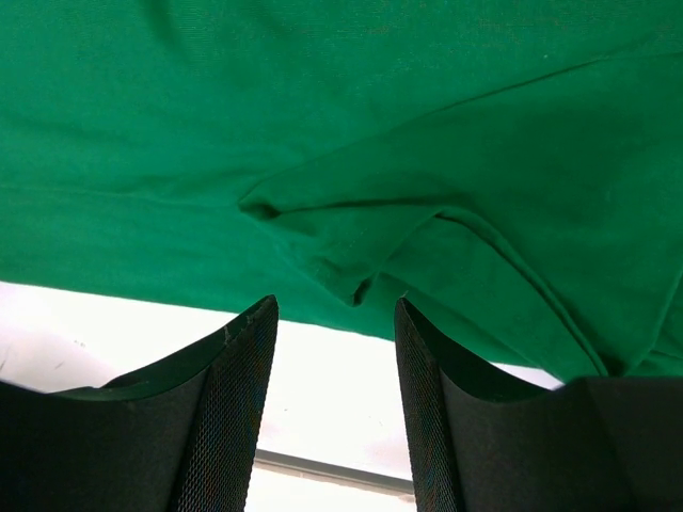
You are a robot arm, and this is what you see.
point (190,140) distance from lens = 19 centimetres
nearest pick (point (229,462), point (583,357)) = point (229,462)
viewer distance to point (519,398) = 7 centimetres
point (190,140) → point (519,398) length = 18 centimetres
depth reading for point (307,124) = 17 centimetres
